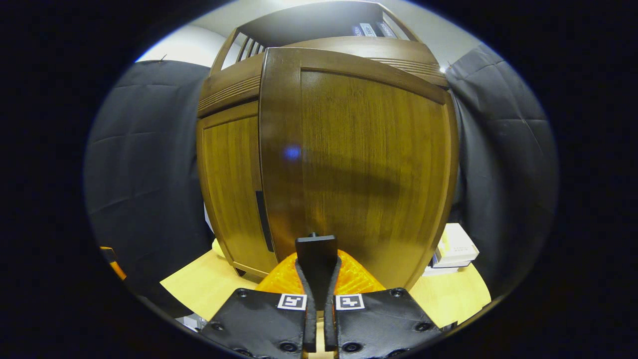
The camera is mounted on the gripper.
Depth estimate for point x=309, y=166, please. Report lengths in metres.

0.125 metres, roughly.

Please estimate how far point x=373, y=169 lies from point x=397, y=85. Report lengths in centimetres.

8.4 centimetres or so.

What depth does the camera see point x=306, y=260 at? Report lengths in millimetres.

Roughly 103 millimetres from the viewpoint.

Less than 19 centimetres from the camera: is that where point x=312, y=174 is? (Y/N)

Y.

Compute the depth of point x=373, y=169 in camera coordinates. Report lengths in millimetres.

Around 119 millimetres.

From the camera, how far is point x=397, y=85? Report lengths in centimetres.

It's about 9.4 centimetres away.

